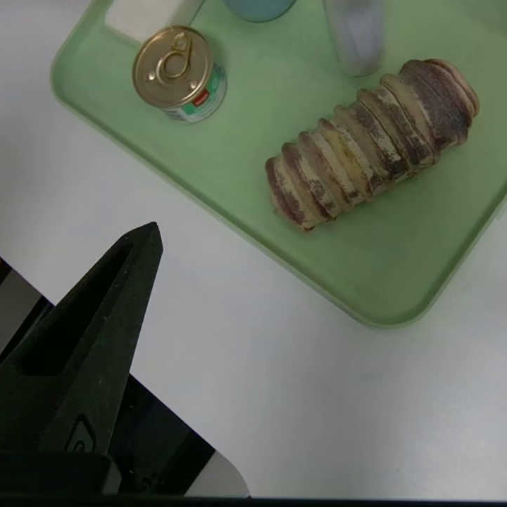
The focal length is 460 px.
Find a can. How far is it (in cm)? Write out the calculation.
Location: (177, 72)
Endpoints: (141, 47), (222, 98)
Size in the image = √((222 − 141)² + (98 − 47)²) = 96 px
Real size ≈ 7.3 cm
Distance from the camera = focal length × real size ÷ size in the image = 460 × 7.3 ÷ 96 = 35.0 cm
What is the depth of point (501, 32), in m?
0.327
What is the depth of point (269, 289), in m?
0.345
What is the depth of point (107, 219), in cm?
38.3
